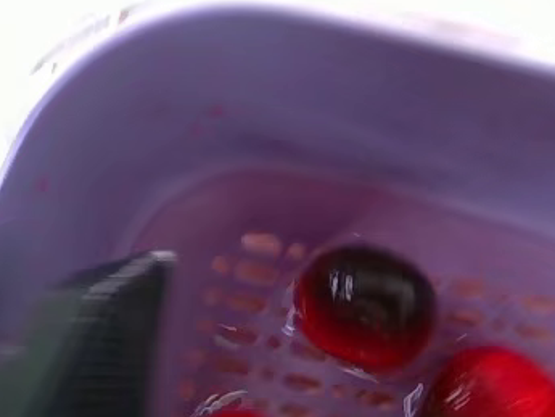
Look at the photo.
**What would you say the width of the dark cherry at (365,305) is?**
About 0.032m.

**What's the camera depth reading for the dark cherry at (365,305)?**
About 0.136m.

